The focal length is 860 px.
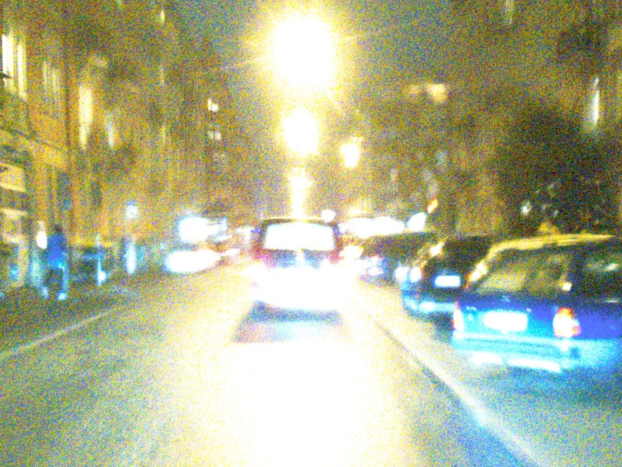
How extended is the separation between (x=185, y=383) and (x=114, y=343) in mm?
3522

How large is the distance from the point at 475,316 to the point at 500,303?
35 cm

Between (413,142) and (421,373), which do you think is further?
(413,142)

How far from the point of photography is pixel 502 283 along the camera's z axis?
28.9 ft

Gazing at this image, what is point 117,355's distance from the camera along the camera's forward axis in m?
11.3

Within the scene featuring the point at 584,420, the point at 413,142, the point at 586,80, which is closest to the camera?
the point at 584,420

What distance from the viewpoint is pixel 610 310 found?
26.8 feet

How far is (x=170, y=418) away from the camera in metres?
7.36

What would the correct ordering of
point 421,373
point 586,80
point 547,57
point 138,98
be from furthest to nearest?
point 547,57 > point 138,98 > point 586,80 > point 421,373

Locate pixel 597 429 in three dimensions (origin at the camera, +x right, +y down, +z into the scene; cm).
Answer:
(226, 148, 677)

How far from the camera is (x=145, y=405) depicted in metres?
7.89

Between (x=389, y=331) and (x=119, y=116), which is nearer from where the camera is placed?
(x=389, y=331)

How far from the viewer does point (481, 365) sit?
8812mm

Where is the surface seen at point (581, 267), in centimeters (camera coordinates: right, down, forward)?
(264, 32, 837)

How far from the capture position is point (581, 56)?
108ft

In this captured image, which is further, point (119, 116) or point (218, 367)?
point (119, 116)

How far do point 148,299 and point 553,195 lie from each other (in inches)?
619

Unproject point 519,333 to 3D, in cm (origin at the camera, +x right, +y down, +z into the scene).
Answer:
(207, 95, 855)

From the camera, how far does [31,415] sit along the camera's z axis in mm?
7441

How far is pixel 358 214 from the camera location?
6505cm

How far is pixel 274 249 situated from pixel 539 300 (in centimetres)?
885

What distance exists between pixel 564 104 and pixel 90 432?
28.5m

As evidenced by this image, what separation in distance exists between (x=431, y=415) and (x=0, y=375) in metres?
4.94
